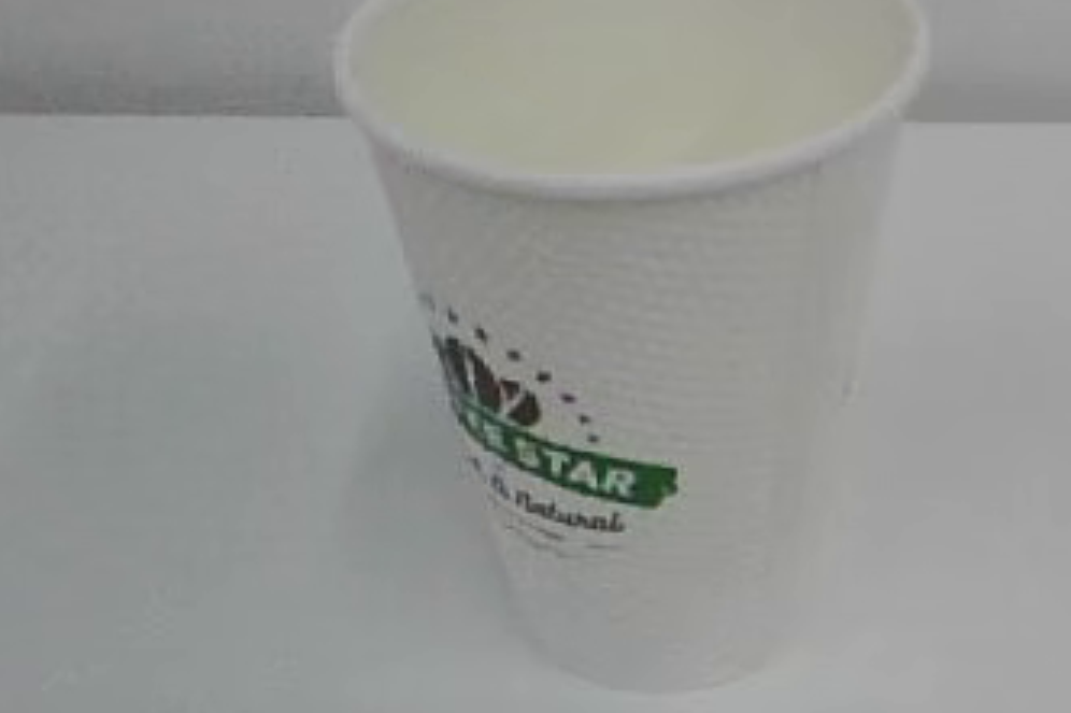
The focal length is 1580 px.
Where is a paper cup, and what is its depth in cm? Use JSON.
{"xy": [633, 298], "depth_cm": 22.0}
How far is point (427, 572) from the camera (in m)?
0.31
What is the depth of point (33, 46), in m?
0.46
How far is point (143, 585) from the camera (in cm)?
30.7
